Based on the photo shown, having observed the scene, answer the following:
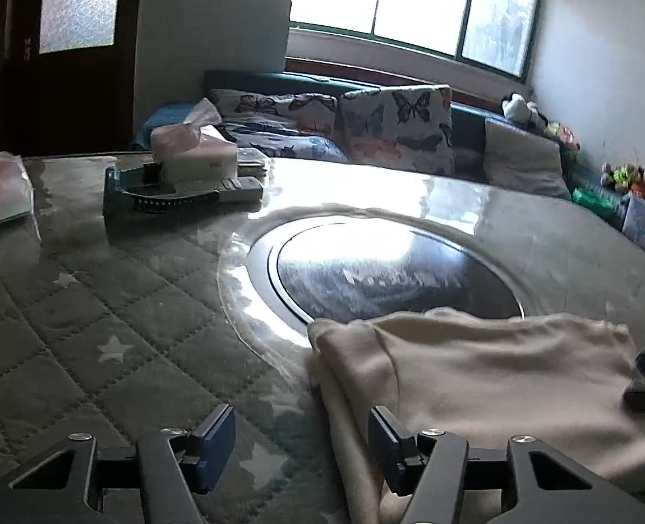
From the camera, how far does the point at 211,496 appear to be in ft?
0.524

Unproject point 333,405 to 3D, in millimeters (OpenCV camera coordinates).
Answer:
(6, 74, 207)

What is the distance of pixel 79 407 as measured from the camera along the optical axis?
0.611 ft

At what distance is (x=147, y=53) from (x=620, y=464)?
229.0 cm

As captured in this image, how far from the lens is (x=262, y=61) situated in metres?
2.007

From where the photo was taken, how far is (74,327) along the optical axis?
0.782 feet

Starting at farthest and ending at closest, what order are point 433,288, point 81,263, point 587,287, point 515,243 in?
point 515,243
point 587,287
point 433,288
point 81,263

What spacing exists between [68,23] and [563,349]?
273.3cm

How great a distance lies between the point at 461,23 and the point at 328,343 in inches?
131.70

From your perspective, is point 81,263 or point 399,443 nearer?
point 399,443

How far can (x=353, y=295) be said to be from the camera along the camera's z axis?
33.6cm

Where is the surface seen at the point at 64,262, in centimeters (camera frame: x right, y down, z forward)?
(-21.6, -0.5, 30.4)

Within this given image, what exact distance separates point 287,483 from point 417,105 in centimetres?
214.8

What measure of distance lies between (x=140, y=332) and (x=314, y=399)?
0.120 meters

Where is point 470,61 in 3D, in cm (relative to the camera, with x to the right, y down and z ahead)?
(117.1, -160.9, 289.5)

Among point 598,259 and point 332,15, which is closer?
point 598,259

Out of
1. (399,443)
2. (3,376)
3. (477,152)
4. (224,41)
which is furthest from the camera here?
(477,152)

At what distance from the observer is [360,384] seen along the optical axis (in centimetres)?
20.8

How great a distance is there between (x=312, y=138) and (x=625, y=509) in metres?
1.927

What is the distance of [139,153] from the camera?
603 mm

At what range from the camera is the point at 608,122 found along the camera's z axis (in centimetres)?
223.5

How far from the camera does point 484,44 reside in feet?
9.372

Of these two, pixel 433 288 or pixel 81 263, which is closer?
pixel 81 263
